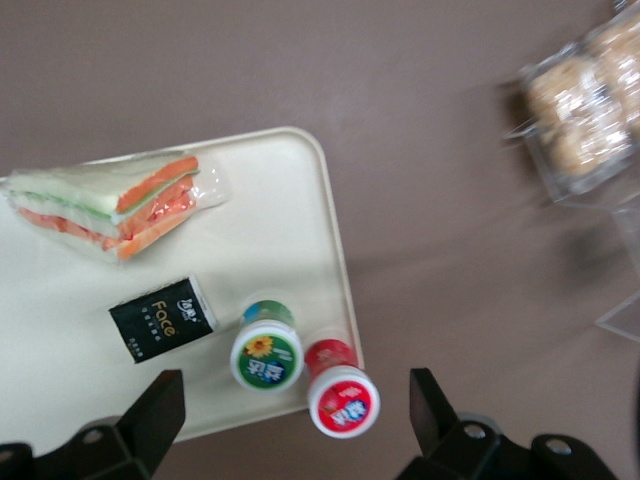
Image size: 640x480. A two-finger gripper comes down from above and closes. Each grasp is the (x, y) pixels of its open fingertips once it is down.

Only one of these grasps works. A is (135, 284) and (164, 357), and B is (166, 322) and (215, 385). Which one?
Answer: A

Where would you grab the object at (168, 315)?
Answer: [[150, 277], [186, 350]]

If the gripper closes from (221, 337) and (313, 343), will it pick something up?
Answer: Yes

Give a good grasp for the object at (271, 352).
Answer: [[220, 346], [312, 345]]

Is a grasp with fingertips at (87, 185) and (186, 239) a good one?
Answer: No

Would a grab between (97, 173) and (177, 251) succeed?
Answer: No

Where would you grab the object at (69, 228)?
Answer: [[85, 155], [144, 263]]

